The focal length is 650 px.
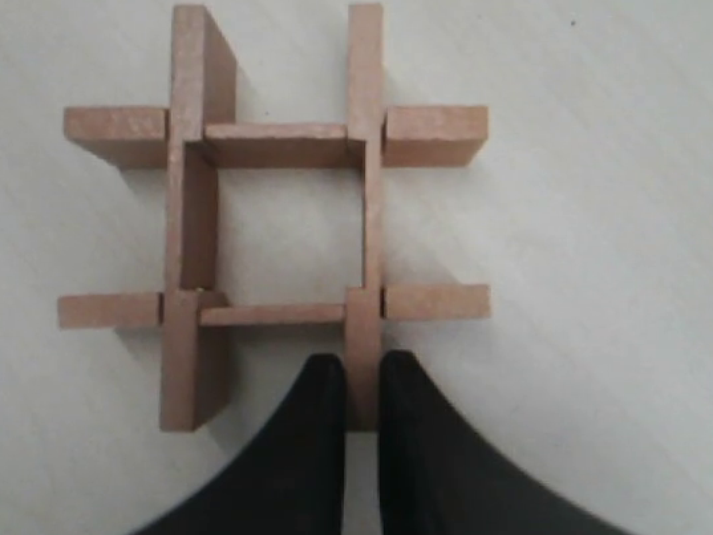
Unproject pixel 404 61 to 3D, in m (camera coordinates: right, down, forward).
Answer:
(0.010, -0.045, 0.143)

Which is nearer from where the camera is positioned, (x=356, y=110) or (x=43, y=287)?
(x=356, y=110)

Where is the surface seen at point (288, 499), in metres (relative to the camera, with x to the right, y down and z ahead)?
(-0.007, 0.025, 0.070)

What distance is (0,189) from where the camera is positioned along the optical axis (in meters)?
0.139

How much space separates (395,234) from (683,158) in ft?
0.209

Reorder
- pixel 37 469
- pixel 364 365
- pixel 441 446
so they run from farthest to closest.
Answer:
1. pixel 37 469
2. pixel 364 365
3. pixel 441 446

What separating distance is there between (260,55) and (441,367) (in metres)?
0.078

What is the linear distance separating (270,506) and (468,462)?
0.025 metres

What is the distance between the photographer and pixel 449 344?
13.9 cm

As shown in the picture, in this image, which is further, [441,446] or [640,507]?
[640,507]

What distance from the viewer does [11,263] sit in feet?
0.452

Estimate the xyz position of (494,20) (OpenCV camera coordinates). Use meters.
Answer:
(0.030, -0.054, 0.145)

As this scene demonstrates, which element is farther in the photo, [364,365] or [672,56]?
[672,56]

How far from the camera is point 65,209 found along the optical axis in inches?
5.47

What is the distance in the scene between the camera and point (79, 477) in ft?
0.443

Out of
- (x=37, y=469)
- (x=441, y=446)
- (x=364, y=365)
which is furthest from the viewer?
(x=37, y=469)

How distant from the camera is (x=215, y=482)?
75mm

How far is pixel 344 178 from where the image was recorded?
14.1 centimetres

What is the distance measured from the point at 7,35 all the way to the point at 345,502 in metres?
0.125

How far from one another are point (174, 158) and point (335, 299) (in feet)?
0.148

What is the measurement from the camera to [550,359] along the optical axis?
0.139 metres

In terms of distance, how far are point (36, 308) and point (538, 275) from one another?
0.106 metres

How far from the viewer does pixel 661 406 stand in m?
0.139
